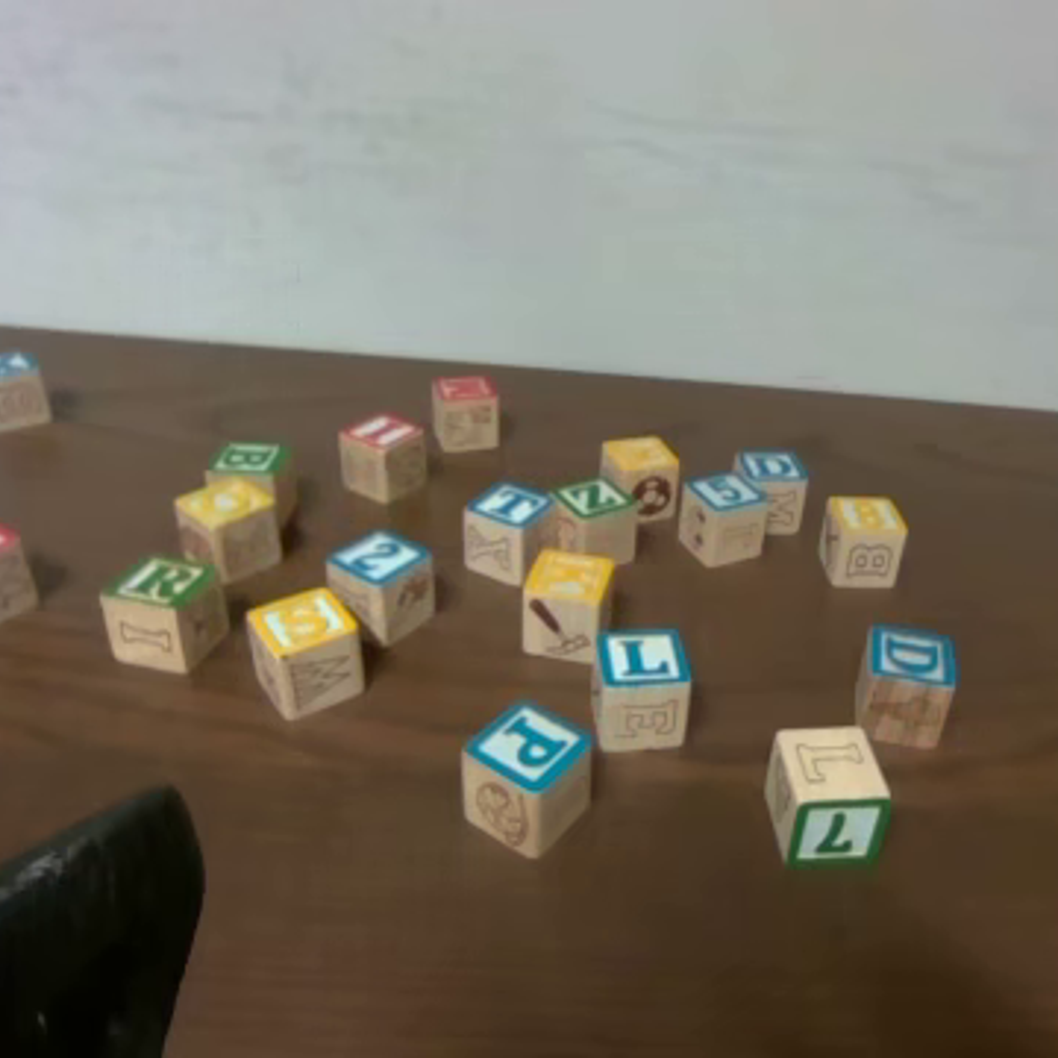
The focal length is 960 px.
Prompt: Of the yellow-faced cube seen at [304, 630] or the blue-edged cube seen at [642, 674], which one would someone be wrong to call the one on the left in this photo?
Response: The blue-edged cube

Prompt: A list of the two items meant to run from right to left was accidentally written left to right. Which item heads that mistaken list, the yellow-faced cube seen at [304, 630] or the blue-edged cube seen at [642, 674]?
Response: The yellow-faced cube

